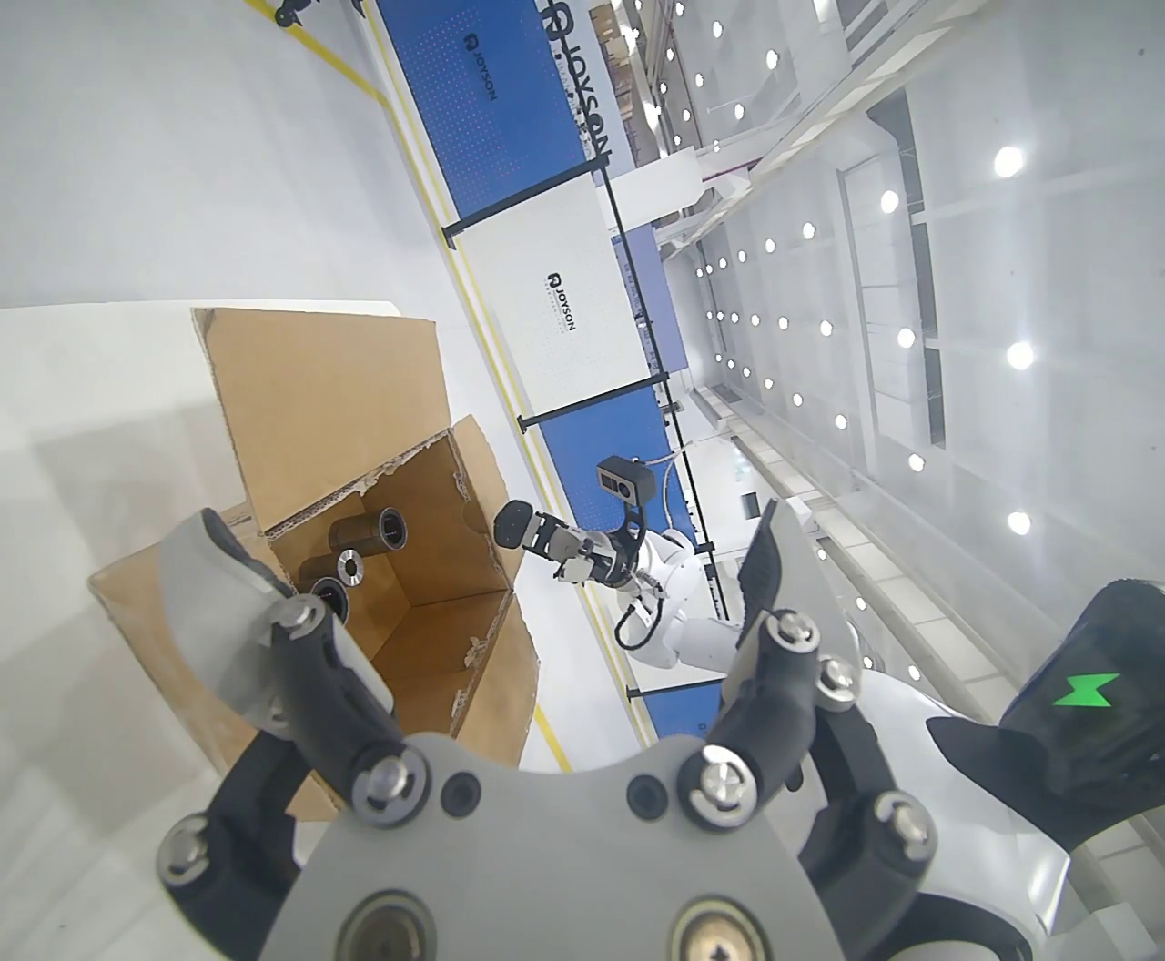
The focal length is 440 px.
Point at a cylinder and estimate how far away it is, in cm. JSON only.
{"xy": [382, 531], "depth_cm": 48.2}
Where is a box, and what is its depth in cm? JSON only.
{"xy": [333, 405], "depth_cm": 30.0}
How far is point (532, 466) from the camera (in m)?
3.406
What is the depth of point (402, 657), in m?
0.493
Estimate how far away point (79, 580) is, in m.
0.270
